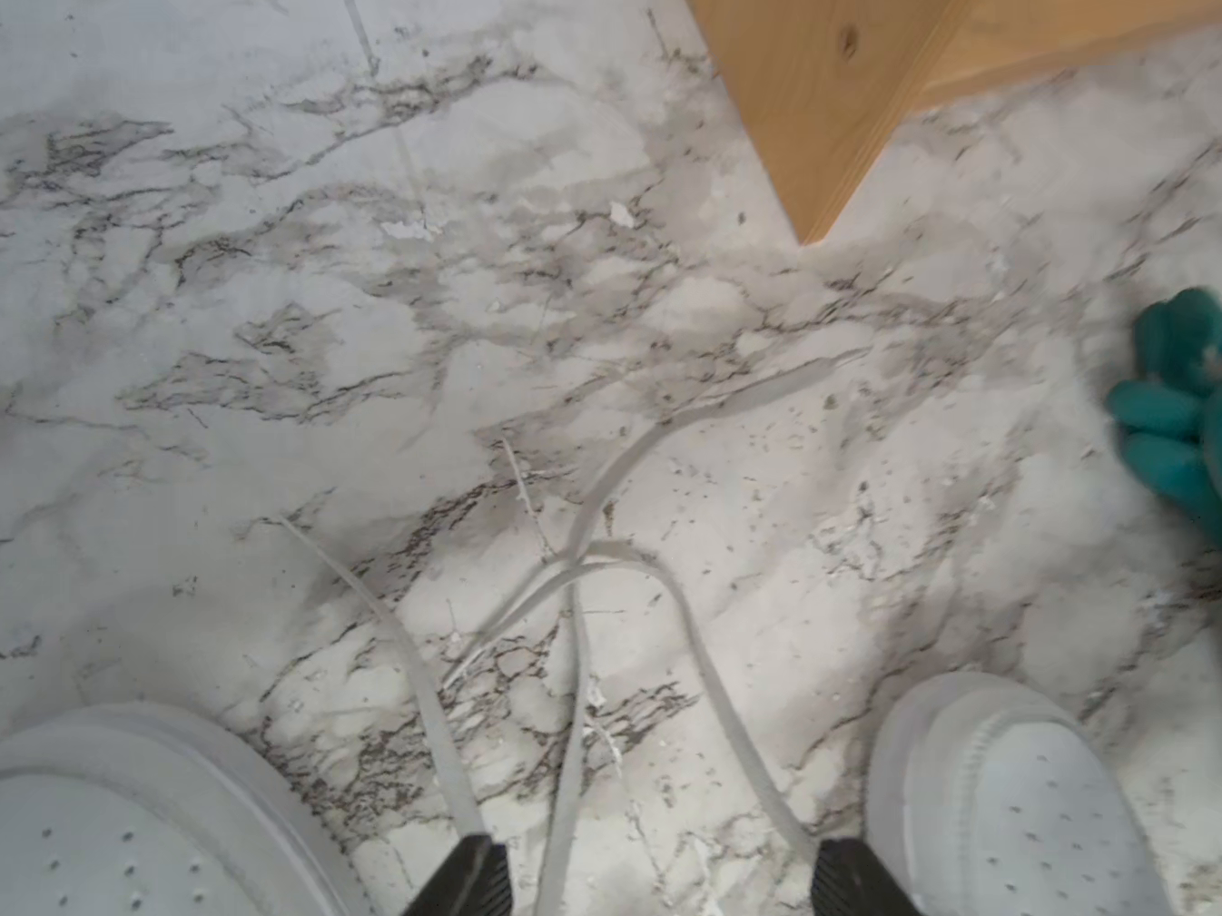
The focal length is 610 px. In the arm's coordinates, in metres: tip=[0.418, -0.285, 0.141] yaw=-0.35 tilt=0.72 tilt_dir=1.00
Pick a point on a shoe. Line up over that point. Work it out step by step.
Shoe: pixel (122, 896)
Where the gripper would land: (591, 756)
Gap right in the picture ~ -0.117 m
Gap up in the picture ~ -0.023 m
Picture right, in the arm's axes = (cos(yaw), sin(yaw)) = (cos(-0.35), sin(-0.35)) = (0.939, -0.343)
Picture up, in the arm's axes = (-sin(yaw), cos(yaw)) = (0.343, 0.939)
Move = gap right * picture right + gap up * picture up = -0.117 * (0.939, -0.343) + (-0.023) * (0.343, 0.939) = (-0.118, 0.019) m
Goal = tip + move = (0.418, -0.285) + (-0.118, 0.019) = (0.300, -0.266) m
Distance to move = sqrt((-0.118)**2 + 0.019**2) = 0.120 m
Lined up to begin with (within 0.02 m)? 0.120 >= 0.02, so no
